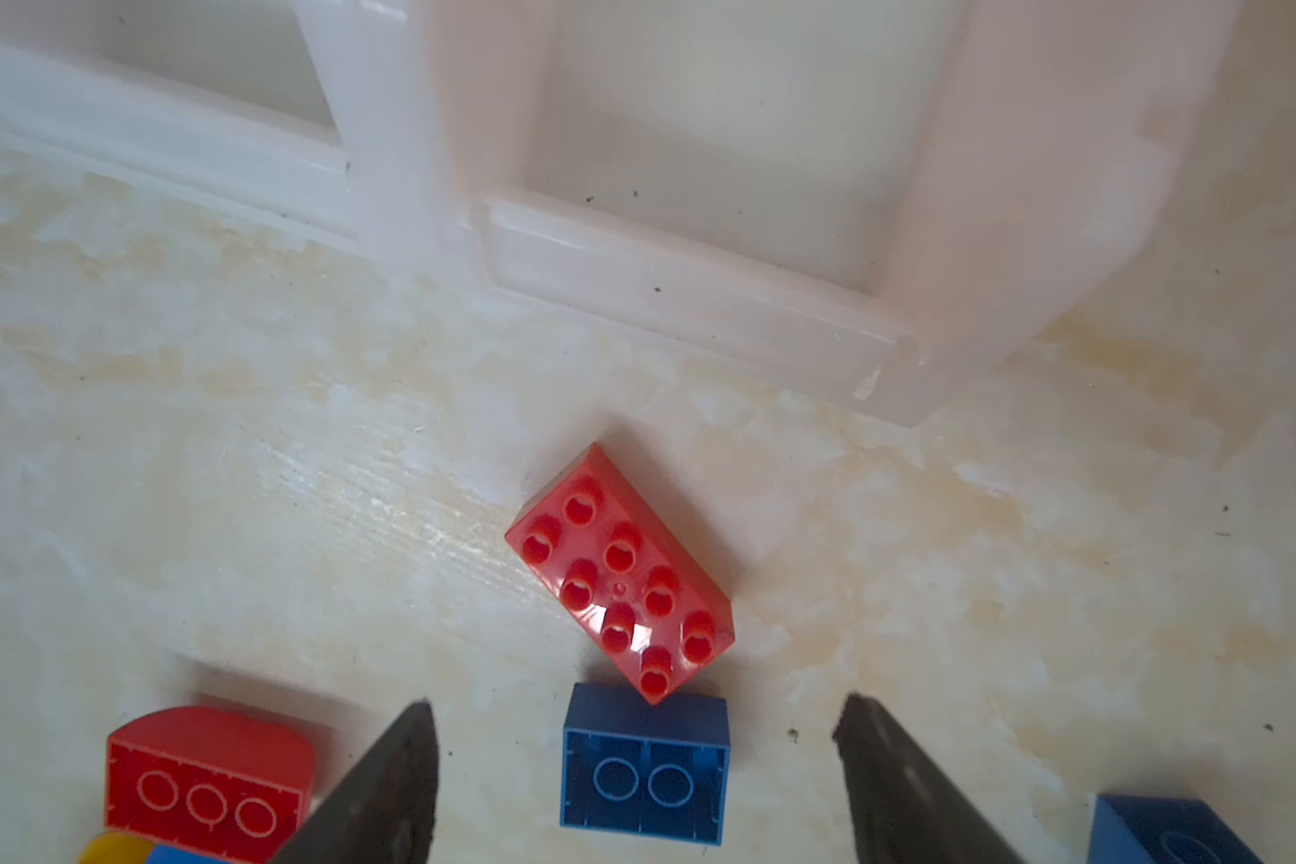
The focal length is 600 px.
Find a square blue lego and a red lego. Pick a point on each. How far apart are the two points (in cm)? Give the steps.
Square blue lego: pixel (644, 756), depth ≈ 17.7 cm
Red lego: pixel (591, 536), depth ≈ 16.6 cm
Offset in the image plane ≈ 6.5 cm
Depth offset = 17.7 − 16.6 = 1.1 cm
Straight-line distance = √(offset in the image plane² + depth offset²) = √(6.5² + 1.1²) = 6.6 cm
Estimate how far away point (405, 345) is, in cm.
17.9
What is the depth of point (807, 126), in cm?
15.8
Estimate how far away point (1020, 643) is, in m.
0.18
